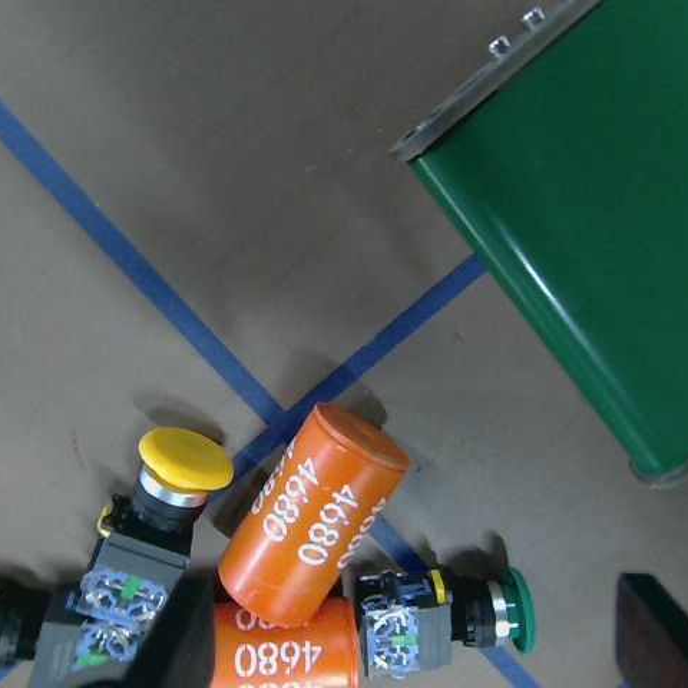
If this photo were flipped horizontally, would the yellow-capped button near (x=185, y=459) appear on the right or left side of the gripper?
right
Switching this landscape shot to portrait by rotating it 90 degrees to the right, is the yellow-capped button near (x=185, y=459) below or above the orange cylinder near (x=336, y=476)?
above
